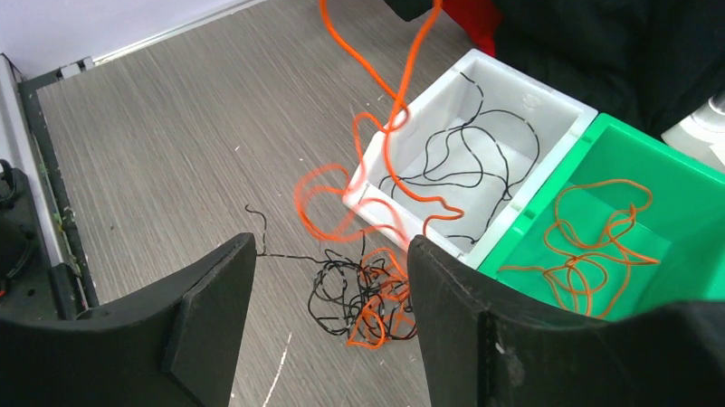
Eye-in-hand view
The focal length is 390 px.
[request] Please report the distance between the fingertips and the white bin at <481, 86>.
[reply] About 27.9 cm straight-line.
